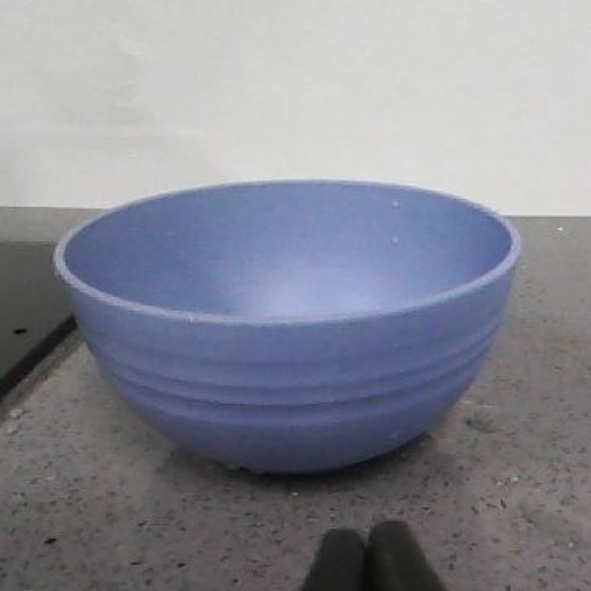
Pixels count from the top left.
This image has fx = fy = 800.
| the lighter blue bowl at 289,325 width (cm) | 12.5 |
